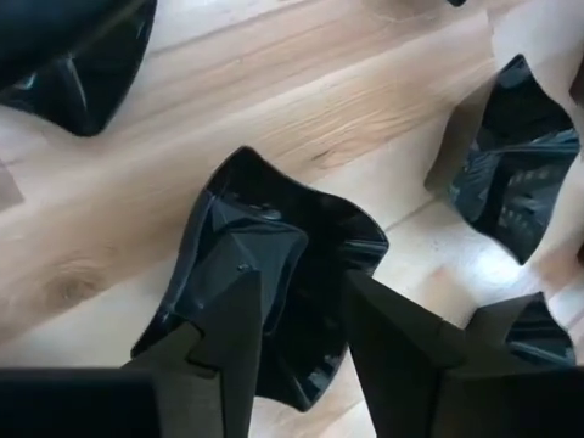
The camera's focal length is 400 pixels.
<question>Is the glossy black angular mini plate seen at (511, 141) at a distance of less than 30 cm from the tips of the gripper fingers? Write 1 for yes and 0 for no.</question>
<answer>1</answer>
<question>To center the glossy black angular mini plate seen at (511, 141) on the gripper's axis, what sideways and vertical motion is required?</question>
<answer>12.0 cm to the right / 2.5 cm up</answer>
